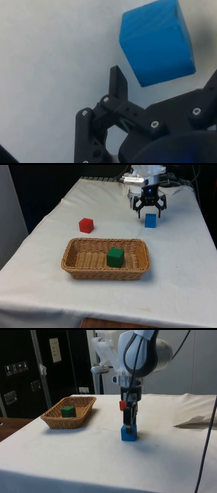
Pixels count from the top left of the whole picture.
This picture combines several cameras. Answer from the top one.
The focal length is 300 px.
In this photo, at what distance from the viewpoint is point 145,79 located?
0.246m

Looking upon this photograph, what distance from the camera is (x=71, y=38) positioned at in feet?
0.955

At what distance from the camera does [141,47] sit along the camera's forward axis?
227mm

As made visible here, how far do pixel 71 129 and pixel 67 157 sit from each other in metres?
0.062

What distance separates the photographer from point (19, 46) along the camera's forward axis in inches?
12.02

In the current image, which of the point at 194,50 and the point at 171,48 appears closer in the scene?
the point at 171,48

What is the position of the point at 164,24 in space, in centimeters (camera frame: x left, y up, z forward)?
(-4.1, 4.1, 21.6)

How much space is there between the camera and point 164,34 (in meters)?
0.216

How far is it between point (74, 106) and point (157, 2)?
0.161 meters

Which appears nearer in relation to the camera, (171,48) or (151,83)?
(171,48)

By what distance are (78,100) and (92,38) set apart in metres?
0.087

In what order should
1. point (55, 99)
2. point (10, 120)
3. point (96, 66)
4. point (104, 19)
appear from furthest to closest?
point (10, 120) > point (55, 99) > point (96, 66) > point (104, 19)

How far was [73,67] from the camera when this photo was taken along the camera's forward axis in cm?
31.3

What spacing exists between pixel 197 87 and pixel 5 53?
0.202 meters

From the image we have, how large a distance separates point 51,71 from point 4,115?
0.333 ft

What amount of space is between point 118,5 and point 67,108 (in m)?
0.145

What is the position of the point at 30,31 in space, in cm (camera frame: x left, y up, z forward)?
(7.5, 4.8, 29.3)

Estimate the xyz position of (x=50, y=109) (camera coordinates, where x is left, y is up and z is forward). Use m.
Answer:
(0.069, -0.034, 0.358)

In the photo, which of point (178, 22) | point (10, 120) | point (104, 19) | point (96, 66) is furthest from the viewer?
point (10, 120)

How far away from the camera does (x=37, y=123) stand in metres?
0.377

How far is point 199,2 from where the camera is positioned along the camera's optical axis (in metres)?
0.251

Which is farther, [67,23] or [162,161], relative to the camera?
[67,23]

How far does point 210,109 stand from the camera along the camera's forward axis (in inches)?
5.35
